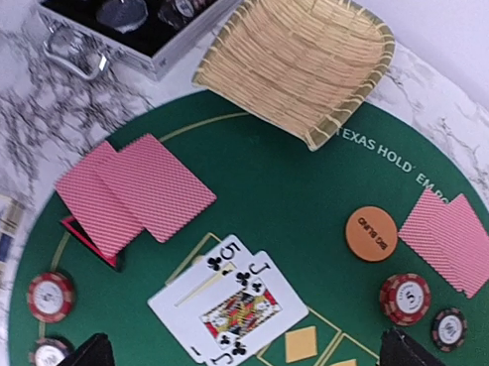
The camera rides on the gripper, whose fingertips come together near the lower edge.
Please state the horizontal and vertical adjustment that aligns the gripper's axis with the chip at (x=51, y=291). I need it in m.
Go 0.156m left and 0.094m down.

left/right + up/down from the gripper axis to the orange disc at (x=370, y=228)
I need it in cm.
The gripper should go 10.9cm right and 7.2cm down.

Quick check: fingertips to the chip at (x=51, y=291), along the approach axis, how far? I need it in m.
Roughly 0.112m.

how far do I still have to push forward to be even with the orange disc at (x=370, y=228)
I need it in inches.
6.8in forward.

